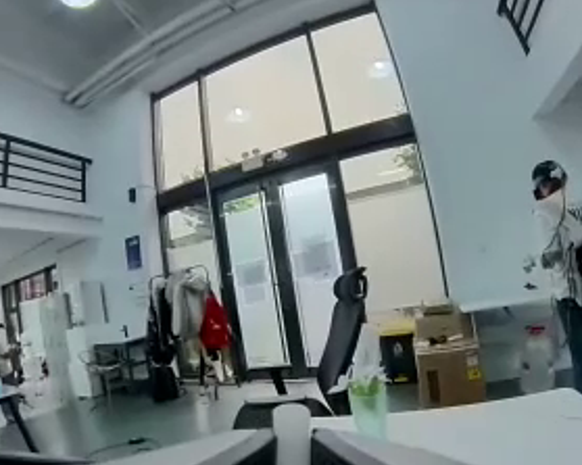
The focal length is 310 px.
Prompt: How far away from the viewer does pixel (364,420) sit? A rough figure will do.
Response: ~0.6 m.

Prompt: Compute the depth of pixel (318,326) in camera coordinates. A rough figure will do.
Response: ~3.4 m.

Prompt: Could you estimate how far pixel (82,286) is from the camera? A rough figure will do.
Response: ~3.9 m.

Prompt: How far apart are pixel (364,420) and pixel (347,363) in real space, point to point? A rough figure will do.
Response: ~0.8 m.

